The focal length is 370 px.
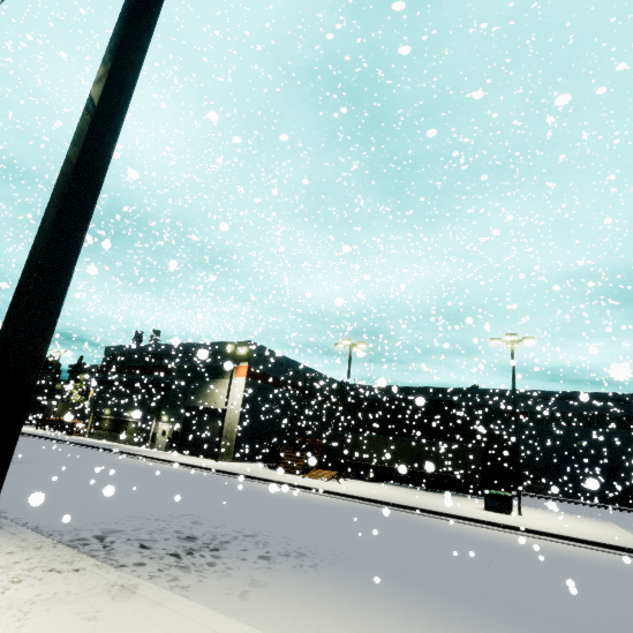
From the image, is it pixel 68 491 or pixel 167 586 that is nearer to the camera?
pixel 167 586

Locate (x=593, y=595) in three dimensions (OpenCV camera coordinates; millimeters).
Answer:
(6655, 6746, 8766)

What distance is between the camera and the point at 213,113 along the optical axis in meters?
5.93

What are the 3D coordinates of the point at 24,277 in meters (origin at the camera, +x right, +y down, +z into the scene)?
(-1.60, -0.21, 2.00)

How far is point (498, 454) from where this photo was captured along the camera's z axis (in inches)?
1265

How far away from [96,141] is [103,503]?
524 inches

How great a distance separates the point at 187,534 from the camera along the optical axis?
959 centimetres

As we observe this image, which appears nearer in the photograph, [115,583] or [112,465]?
[115,583]

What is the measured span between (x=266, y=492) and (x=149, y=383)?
24577 mm

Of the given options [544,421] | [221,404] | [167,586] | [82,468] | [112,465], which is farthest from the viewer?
[544,421]

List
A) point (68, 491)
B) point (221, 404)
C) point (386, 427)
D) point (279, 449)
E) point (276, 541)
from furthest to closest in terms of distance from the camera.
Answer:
point (386, 427)
point (221, 404)
point (279, 449)
point (68, 491)
point (276, 541)

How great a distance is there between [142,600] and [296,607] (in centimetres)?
256

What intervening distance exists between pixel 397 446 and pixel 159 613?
2949 centimetres

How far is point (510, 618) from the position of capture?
22.4 feet

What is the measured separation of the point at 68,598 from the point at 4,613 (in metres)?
0.74

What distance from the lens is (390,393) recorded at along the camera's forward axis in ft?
162

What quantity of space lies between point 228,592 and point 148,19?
7.99m

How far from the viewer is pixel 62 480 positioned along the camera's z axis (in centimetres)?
1506

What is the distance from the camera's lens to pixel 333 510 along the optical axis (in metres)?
15.9

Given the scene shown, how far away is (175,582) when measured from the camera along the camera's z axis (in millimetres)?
6501

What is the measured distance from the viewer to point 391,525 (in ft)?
46.6

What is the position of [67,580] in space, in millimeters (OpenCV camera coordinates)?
(-3829, 4072, 5455)

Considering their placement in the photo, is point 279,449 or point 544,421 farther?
point 544,421
